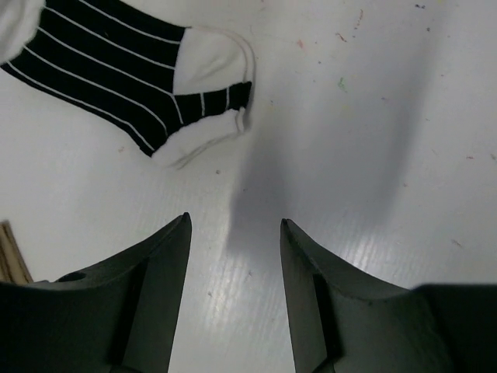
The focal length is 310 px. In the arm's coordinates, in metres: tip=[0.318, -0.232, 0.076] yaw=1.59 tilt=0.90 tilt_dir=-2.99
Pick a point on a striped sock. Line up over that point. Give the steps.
Striped sock: pixel (169, 83)
Where the gripper would land: (253, 214)
Error right in the image: about -0.058 m
Error up in the image: about 0.090 m
Image right, in the arm's axes = (cos(yaw), sin(yaw)) = (cos(1.59), sin(1.59)) = (-0.019, 1.000)
Image up, in the arm's axes = (-sin(yaw), cos(yaw)) = (-1.000, -0.019)
Move = error right * image right + error up * image up = -0.058 * (-0.019, 1.000) + 0.090 * (-1.000, -0.019) = (-0.089, -0.060) m
Goal = tip + move = (0.318, -0.232) + (-0.089, -0.060) = (0.229, -0.292) m
Distance to move = sqrt((-0.089)^2 + (-0.060)^2) = 0.107 m
Lined up before moving (within 0.02 m)? 0.107 >= 0.02, so no
